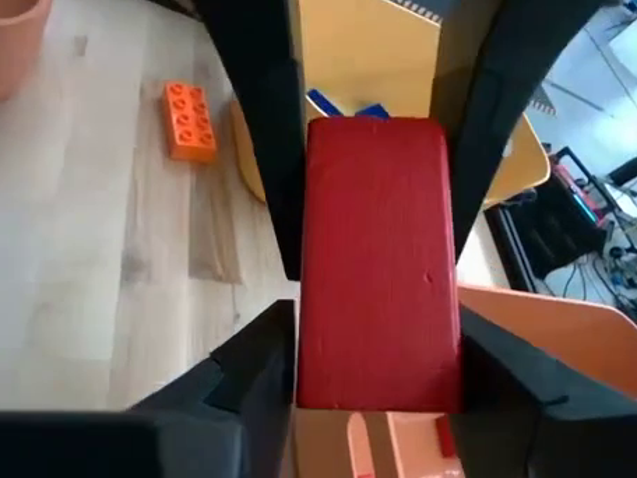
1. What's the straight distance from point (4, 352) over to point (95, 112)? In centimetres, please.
18.6 centimetres.
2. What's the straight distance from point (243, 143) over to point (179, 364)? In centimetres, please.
18.0 centimetres.
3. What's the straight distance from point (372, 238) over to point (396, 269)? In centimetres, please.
0.8 centimetres.
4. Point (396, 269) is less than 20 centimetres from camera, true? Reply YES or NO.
YES.
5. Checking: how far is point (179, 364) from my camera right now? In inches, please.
10.8 inches.
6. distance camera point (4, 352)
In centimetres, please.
23.1 centimetres.
